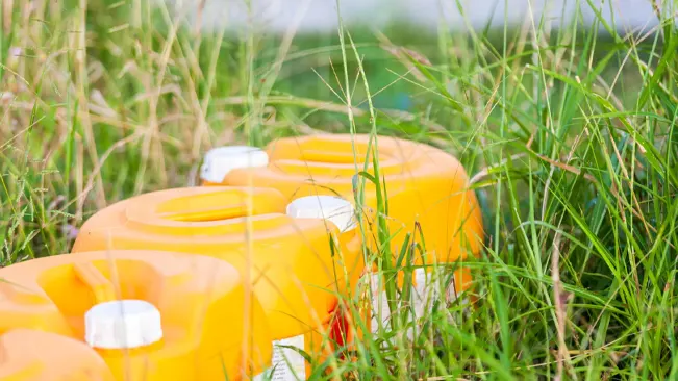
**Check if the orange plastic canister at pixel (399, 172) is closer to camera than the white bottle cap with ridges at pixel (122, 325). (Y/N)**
N

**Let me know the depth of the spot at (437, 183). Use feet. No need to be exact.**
5 feet

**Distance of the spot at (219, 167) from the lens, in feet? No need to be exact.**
5 feet

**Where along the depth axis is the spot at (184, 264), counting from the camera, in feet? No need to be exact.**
4 feet

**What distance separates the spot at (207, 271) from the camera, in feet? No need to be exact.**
4 feet

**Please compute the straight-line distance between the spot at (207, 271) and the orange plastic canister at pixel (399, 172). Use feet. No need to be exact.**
1 foot

